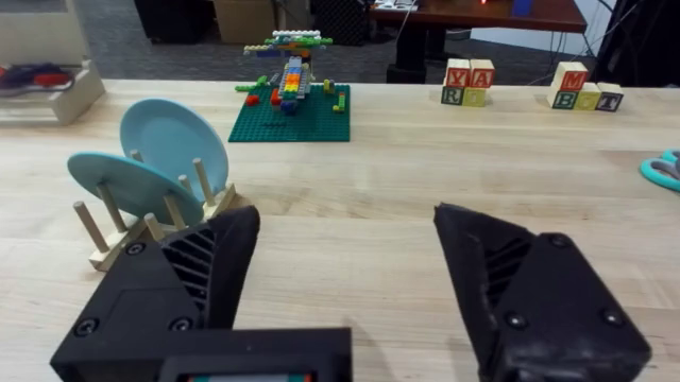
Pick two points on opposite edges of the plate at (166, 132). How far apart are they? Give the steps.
Actual size ≈ 10.9 cm
Edge pixels: (125, 112), (227, 174)
Size in the image = √((227 - 125)² + (174 - 112)²) = 119 px
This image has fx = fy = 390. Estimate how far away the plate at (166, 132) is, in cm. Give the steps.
Depth = focal length · actual size / size in the image = 390 · 10.9 / 119 = 35.7 cm
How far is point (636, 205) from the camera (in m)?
0.41
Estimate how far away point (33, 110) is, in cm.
55.5
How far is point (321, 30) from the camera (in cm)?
314.3
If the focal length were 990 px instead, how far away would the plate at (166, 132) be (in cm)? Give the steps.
Depth = focal length · actual size / size in the image = 990 · 10.9 / 119 = 90.7 cm
